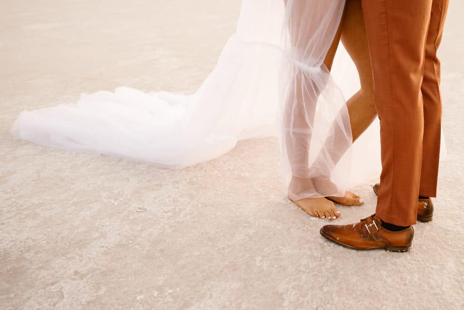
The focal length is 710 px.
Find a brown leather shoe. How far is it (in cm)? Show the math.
Position in the image: (369, 235)
Edge pixels: (321, 231), (411, 239)
Span in the image = √((411 - 321)² + (239 - 231)²) = 90 px
True span ≈ 28.5 cm
Depth = focal length × true span / span in the image = 710 × 28.5 / 90 = 224.8 cm
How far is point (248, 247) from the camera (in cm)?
226.2
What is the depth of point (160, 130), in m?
2.95
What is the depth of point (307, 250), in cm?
223.8
